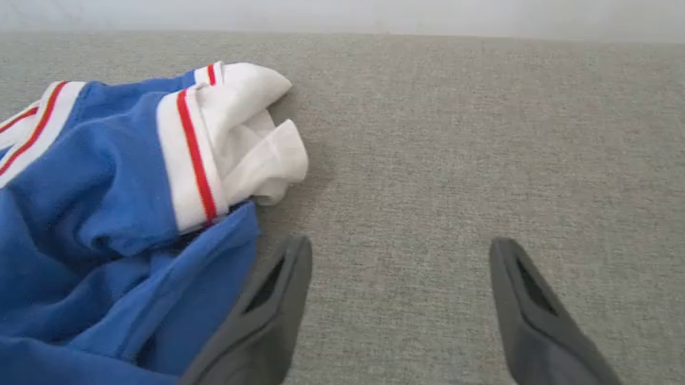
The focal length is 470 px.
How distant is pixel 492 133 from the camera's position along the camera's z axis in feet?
0.846

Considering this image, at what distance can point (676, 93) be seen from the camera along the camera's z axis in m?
0.272

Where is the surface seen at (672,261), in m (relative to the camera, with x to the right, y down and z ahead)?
(0.146, 0.031, 0.191)

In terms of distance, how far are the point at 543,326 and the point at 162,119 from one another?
0.636 feet

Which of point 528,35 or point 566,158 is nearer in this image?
point 566,158

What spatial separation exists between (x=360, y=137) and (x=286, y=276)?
0.178 metres

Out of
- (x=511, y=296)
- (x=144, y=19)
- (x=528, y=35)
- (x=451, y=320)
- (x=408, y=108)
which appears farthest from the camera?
(x=144, y=19)

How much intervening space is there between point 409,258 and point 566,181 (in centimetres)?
9.4

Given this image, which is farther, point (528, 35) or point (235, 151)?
point (528, 35)

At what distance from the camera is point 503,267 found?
9.6 cm

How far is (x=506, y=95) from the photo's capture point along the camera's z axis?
0.283 m

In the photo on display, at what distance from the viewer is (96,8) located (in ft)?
1.806

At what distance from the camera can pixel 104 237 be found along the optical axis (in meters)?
0.201

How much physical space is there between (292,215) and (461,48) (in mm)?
192

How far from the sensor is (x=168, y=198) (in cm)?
20.0

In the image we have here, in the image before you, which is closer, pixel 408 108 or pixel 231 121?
pixel 231 121

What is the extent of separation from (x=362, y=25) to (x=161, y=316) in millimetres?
387

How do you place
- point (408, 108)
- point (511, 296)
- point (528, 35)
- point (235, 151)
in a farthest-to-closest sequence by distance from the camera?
point (528, 35)
point (408, 108)
point (235, 151)
point (511, 296)

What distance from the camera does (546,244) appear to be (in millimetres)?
204

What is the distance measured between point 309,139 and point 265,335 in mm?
194

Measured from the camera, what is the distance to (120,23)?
55.9 cm

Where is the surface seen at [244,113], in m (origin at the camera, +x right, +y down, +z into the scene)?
(-0.048, -0.039, 0.238)

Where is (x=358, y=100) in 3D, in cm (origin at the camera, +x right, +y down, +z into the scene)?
(1.0, -5.8, 29.3)
